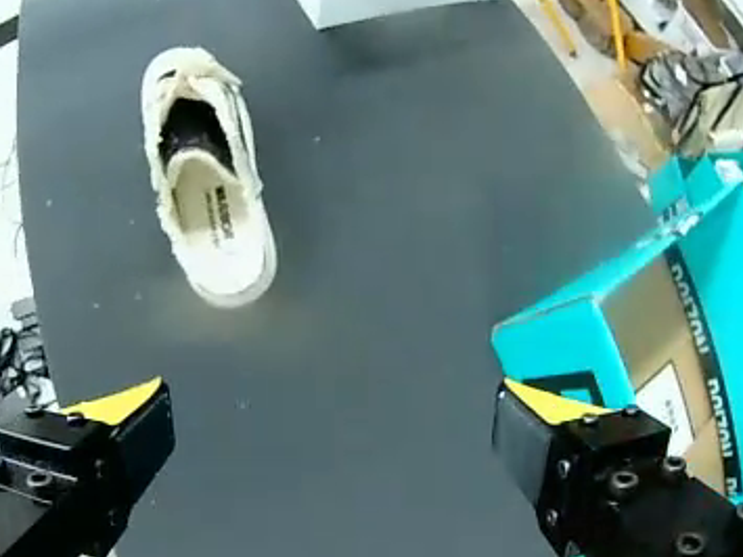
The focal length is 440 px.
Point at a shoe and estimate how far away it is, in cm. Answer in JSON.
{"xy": [197, 124], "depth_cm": 34.6}
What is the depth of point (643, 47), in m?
1.574
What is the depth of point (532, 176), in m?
0.451
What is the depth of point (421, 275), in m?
0.397
